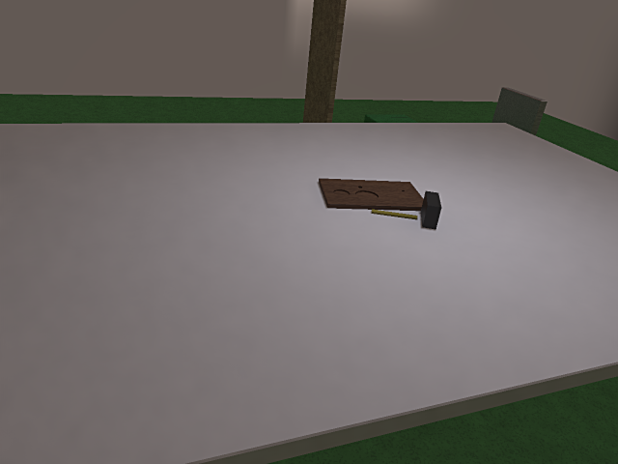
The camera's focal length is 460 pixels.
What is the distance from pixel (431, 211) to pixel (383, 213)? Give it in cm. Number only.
10
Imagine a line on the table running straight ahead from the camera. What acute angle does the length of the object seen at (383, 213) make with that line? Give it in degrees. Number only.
86
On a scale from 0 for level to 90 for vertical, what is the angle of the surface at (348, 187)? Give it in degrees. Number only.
2
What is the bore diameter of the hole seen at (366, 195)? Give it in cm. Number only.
5
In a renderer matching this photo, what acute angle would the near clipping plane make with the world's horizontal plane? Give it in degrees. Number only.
61
